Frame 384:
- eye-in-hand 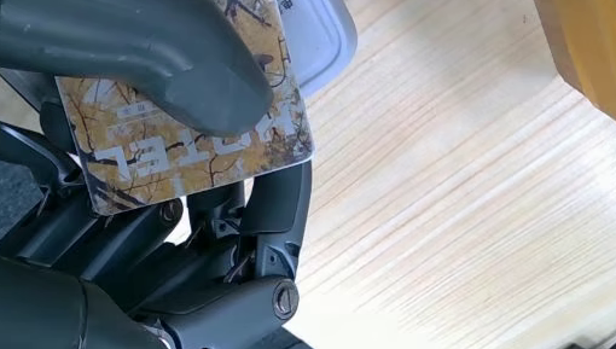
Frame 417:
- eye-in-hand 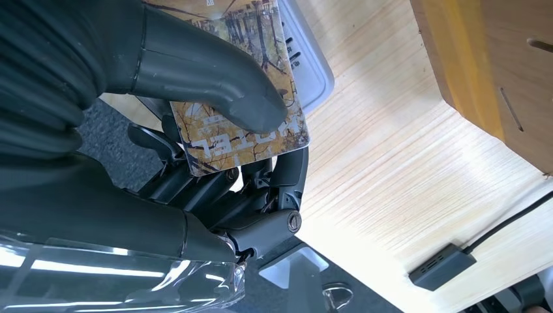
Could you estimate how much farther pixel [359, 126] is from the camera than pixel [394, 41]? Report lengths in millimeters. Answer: That's about 32 millimetres.
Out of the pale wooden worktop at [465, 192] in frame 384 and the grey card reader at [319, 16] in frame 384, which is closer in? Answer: The nearer one is the grey card reader.
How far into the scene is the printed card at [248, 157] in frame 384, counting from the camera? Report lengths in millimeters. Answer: Estimated at 128 millimetres.
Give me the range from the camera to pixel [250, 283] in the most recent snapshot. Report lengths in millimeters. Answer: 1640 millimetres or so.
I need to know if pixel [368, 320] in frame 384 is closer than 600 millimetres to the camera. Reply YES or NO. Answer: YES.
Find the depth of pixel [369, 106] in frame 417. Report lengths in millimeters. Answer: Looks like 198 millimetres.
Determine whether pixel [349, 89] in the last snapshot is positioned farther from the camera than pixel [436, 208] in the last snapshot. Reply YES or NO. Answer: NO.
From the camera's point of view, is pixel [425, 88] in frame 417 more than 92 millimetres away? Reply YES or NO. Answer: YES.
